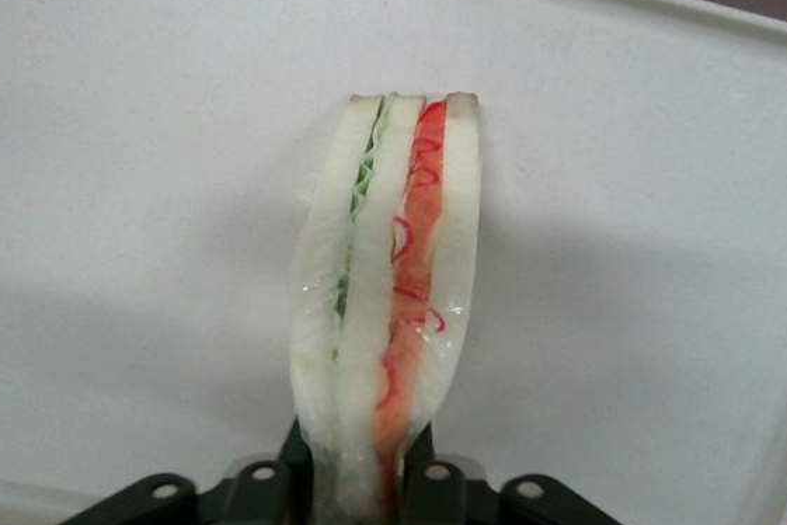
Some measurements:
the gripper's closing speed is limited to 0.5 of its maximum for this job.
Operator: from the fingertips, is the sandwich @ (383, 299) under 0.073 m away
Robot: Yes
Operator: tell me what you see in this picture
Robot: a black gripper is holding a plastic-wrapped sandwich with green and orange-red fillings over a plain white surface.
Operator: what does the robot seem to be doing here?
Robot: it seems to be gripping a wrapped sandwich to pick it up or set it down.
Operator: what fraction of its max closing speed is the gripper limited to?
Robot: it's limited to 0.5 of its maximum closing speed.
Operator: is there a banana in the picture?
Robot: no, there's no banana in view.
